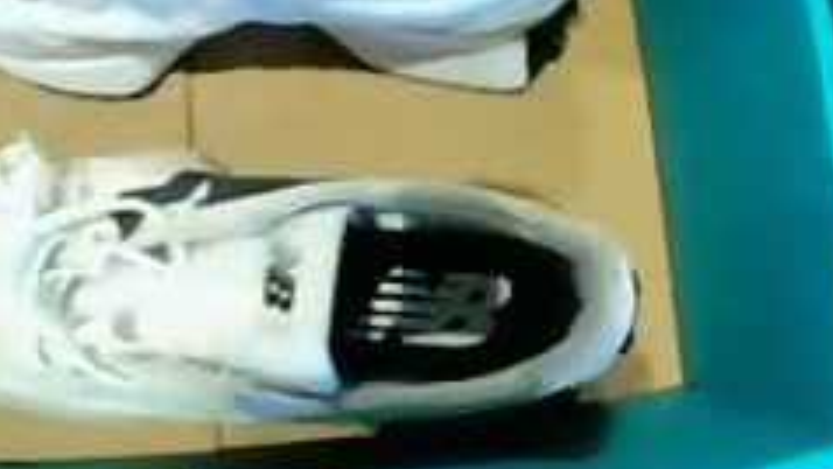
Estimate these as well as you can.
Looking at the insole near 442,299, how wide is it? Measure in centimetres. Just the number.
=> 4.6
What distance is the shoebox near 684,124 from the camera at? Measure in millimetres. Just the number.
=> 302
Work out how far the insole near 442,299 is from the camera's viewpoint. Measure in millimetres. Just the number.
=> 213
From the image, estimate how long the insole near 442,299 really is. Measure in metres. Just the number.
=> 0.070
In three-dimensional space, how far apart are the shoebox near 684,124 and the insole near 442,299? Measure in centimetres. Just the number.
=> 14.7
